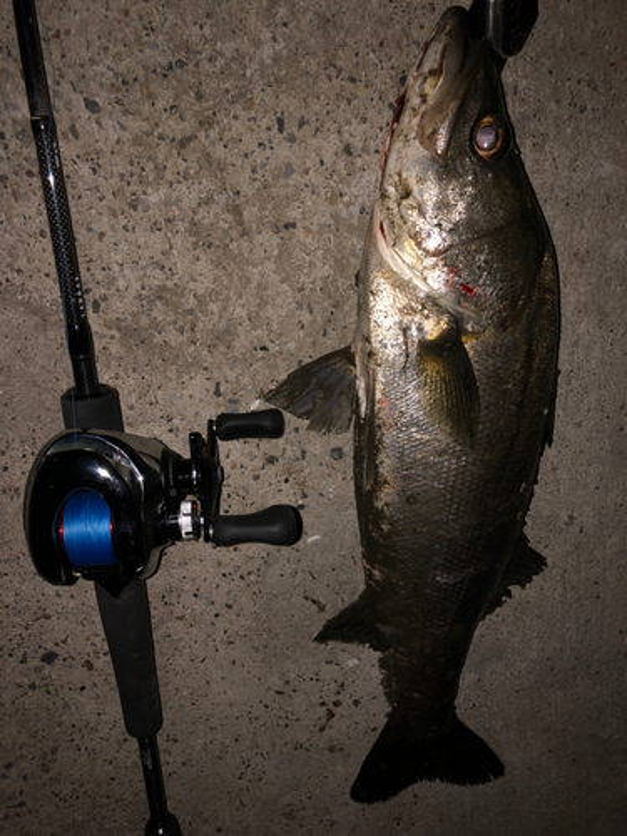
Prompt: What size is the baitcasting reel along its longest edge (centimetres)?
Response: That's around 11.0 cm.

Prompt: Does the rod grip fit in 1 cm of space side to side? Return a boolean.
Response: False

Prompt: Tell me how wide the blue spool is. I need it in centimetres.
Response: Around 2.4 cm across.

